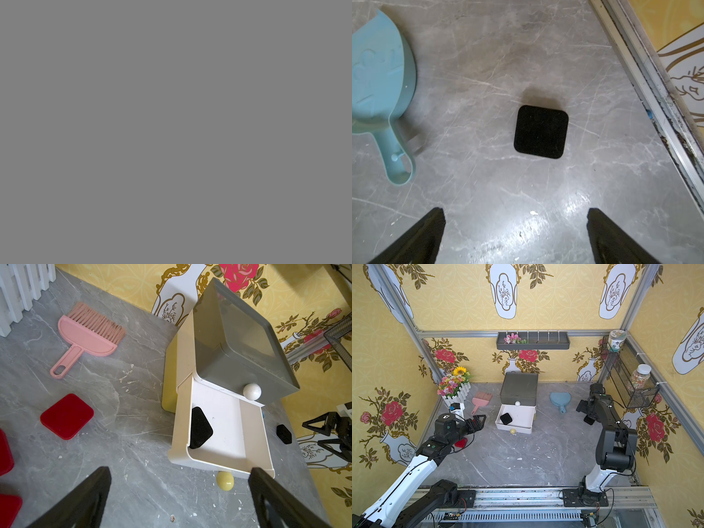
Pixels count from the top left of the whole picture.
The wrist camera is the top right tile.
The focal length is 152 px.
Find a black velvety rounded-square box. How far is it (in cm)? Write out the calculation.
Position in the image: (541, 131)
Endpoints: (515, 127), (566, 136)
Span in the image = √((566 - 515)² + (136 - 127)²) = 52 px
Actual span ≈ 5.7 cm
Distance from the camera = focal length · actual span / span in the image = 152 · 5.7 / 52 = 16.7 cm
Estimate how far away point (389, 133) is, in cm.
19.0
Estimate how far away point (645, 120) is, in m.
0.18
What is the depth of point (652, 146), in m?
0.19
